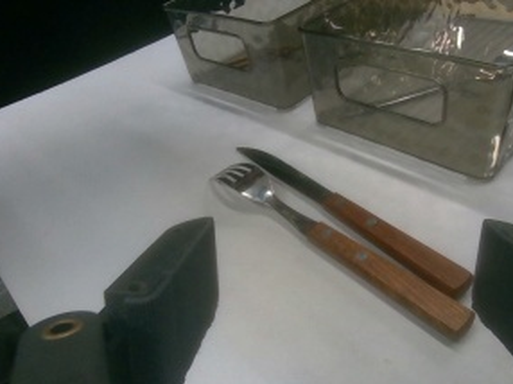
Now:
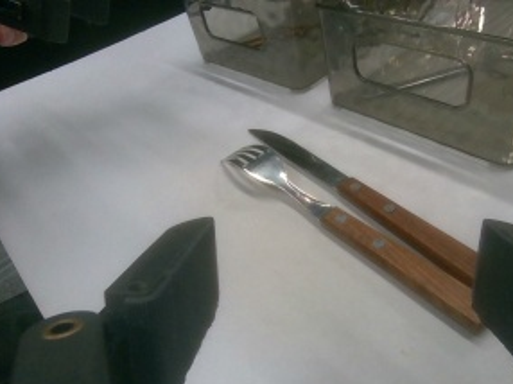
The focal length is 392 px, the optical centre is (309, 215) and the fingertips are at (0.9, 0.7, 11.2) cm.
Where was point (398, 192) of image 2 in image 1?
[380, 207]
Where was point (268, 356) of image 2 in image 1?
[257, 367]
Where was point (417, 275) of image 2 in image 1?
[398, 286]
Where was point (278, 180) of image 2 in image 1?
[265, 197]
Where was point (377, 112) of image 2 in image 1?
[360, 129]
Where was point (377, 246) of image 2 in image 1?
[360, 259]
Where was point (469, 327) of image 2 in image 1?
[448, 334]
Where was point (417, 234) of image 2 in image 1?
[398, 246]
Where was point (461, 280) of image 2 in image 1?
[441, 290]
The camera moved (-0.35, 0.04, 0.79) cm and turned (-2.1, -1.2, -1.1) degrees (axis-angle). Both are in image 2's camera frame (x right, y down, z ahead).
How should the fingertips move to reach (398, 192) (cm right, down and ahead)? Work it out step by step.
In image 1: (380, 207)
Lens distortion: small
With the camera's turn undone = (380, 207) rotated by (2.1, 1.2, 1.1) degrees = (389, 194)
Disparity in x = 389 − 398 = -9 px, too small to triangulate
Depth by eye ≈ 23.6 cm
Right of the camera = (x − centre x) × depth / focal length = (398 − 309) × 23.6 / 392 = 5.4 cm
Down from the camera = (y − centre y) × depth / focal length = (192 − 215) × 23.6 / 392 = -1.4 cm
Offset = (right, down, depth) − fingertips = (5.4, -1.4, 23.6) − (0.9, 0.7, 11.2) = (4.5, -2.1, 12.4) cm
Is that point where the fingertips would close? no
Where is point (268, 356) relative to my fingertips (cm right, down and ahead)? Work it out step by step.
In image 1: (257, 367)
Lens distortion: small
With the camera's turn undone = (257, 367) rotated by (2.1, 1.2, 1.1) degrees = (263, 349)
Disparity in y = 349 − 356 = -7 px, too small to triangulate
Depth by eye ≈ 17.7 cm
Right of the camera = (x − centre x) × depth / focal length = (268 − 309) × 17.7 / 392 = -1.9 cm
Down from the camera = (y − centre y) × depth / focal length = (356 − 215) × 17.7 / 392 = 6.4 cm
Offset = (right, down, depth) − fingertips = (-1.9, 6.4, 17.7) − (0.9, 0.7, 11.2) = (-2.8, 5.7, 6.5) cm
Is that point where the fingertips would close? no
